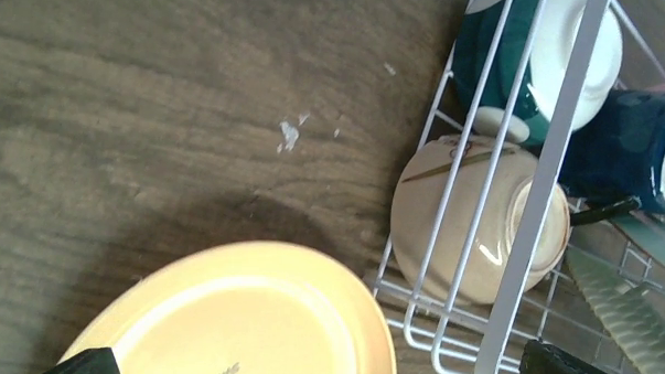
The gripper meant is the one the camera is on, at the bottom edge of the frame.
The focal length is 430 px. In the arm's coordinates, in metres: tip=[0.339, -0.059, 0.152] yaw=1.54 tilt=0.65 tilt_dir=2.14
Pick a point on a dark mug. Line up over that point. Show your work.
Dark mug: pixel (614, 158)
Going straight down, the gripper lands at: (179, 273)
Gap right in the image ~ 0.281 m
Gap up in the image ~ 0.055 m
Image right, in the arm's axes = (cos(yaw), sin(yaw)) = (cos(1.54), sin(1.54)) = (0.031, 1.000)
Image up, in the arm's axes = (-sin(yaw), cos(yaw)) = (-1.000, 0.031)
Move = gap right * image right + gap up * image up = 0.281 * (0.031, 1.000) + 0.055 * (-1.000, 0.031) = (-0.046, 0.283) m
Goal = tip + move = (0.339, -0.059) + (-0.046, 0.283) = (0.293, 0.224) m
Distance to move = sqrt((-0.046)**2 + 0.283**2) = 0.287 m
Lined up to begin with (within 0.02 m)? 0.287 >= 0.02, so no
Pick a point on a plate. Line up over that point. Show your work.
Plate: pixel (251, 348)
Going straight down, the gripper lands at: (179, 273)
Gap right in the image ~ 0.044 m
Gap up in the image ~ -0.052 m
Image right, in the arm's axes = (cos(yaw), sin(yaw)) = (cos(1.54), sin(1.54)) = (0.031, 1.000)
Image up, in the arm's axes = (-sin(yaw), cos(yaw)) = (-1.000, 0.031)
Move = gap right * image right + gap up * image up = 0.044 * (0.031, 1.000) + (-0.052) * (-1.000, 0.031) = (0.053, 0.042) m
Goal = tip + move = (0.339, -0.059) + (0.053, 0.042) = (0.392, -0.017) m
Distance to move = sqrt(0.053**2 + 0.042**2) = 0.068 m
Lined up to begin with (within 0.02 m)? 0.068 >= 0.02, so no
